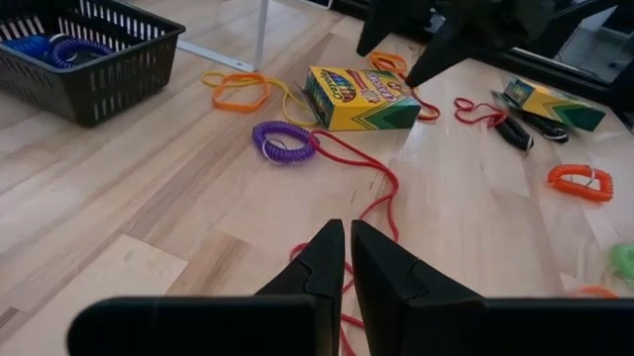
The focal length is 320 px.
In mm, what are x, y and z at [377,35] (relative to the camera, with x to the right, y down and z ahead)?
(58, -146, 320)

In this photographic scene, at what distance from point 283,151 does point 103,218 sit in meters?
0.125

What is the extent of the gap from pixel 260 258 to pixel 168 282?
0.049 m

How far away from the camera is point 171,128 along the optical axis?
25.3 centimetres

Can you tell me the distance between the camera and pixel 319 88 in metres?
0.303

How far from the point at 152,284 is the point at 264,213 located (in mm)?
76

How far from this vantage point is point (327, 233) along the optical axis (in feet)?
0.305

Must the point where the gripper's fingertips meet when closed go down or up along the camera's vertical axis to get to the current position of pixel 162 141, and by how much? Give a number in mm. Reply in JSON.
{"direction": "up", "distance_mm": 48}

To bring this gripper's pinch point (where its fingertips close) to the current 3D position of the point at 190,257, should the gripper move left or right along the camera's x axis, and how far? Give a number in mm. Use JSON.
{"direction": "left", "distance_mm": 82}

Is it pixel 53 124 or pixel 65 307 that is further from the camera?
pixel 53 124

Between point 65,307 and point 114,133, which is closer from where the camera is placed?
point 65,307

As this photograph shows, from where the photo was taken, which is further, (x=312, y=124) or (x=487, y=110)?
(x=487, y=110)

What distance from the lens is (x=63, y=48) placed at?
269 mm

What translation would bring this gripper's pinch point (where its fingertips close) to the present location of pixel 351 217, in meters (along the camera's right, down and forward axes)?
(0.012, 0.006, 0.117)

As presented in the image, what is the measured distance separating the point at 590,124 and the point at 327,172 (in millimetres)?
372

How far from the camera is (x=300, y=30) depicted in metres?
0.470

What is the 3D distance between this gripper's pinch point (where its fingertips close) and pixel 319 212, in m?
0.114

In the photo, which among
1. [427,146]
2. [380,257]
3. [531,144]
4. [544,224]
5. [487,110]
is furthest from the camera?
[487,110]

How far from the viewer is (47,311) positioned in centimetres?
14.4

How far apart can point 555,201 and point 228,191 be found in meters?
0.295

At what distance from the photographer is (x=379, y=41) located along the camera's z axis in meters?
0.326

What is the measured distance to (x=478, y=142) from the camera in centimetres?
34.6

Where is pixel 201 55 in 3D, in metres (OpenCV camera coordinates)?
(-0.128, -0.136, 0.347)

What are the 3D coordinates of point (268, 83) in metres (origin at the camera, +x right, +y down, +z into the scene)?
(-0.052, -0.100, 0.329)

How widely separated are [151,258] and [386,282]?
0.492ft

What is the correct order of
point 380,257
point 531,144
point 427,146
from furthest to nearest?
point 531,144, point 427,146, point 380,257

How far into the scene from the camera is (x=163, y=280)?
0.165 m
